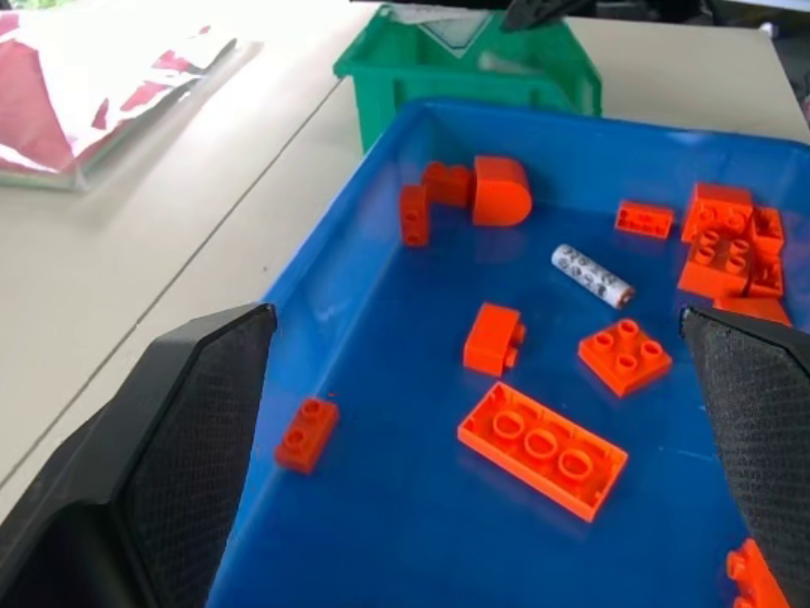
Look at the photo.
Tell me which way the orange brick at pixel (533, 442) should move sideways to be centred in the frame.
=> Left
Using the battery at pixel (569, 260) as the origin, is the orange brick at pixel (533, 442) up or down along the image's vertical axis?
=> Down
Considering only horizontal position, should the battery at pixel (569, 260) be moved right or left to be centred in the frame?
=> Left
